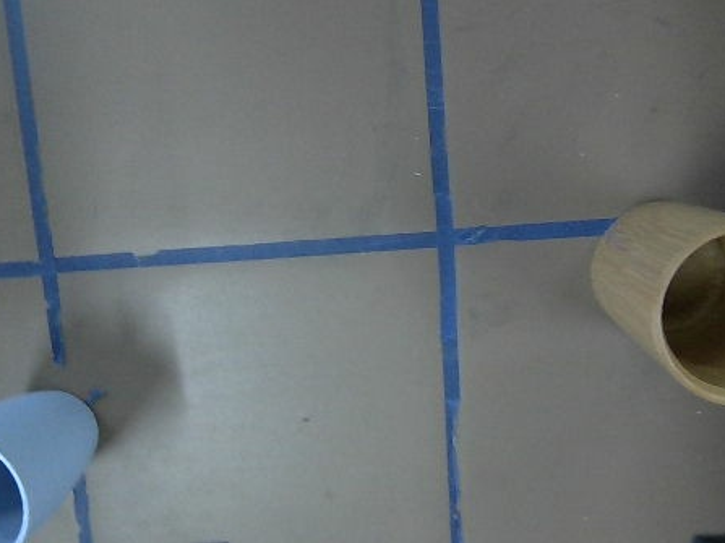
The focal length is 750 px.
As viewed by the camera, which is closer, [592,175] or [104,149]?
[592,175]

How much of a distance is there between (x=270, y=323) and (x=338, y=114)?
0.443 feet

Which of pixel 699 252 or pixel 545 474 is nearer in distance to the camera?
pixel 699 252

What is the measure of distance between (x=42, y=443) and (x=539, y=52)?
1.172 feet

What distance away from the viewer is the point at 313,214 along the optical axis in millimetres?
456

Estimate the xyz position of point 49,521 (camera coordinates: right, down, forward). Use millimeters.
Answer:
(-209, 167, 513)

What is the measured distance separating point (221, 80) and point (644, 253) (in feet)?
0.851

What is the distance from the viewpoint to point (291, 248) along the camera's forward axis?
0.461m

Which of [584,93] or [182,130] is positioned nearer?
[584,93]

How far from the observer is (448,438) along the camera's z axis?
473 millimetres

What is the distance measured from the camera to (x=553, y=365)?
1.499 ft

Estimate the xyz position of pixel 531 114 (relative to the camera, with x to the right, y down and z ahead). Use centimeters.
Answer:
(9.8, -9.1, 43.2)

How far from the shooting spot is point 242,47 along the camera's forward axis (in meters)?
0.442

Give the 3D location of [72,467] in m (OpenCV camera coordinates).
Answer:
(-0.172, 0.117, 0.455)

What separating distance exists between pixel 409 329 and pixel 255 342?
0.097m

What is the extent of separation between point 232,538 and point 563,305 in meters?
0.265

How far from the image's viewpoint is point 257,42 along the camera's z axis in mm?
441

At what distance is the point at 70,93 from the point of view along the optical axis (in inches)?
18.03

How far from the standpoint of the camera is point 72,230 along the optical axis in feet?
1.553

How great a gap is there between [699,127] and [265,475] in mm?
343

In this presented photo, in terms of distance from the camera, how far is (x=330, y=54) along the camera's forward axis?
438mm
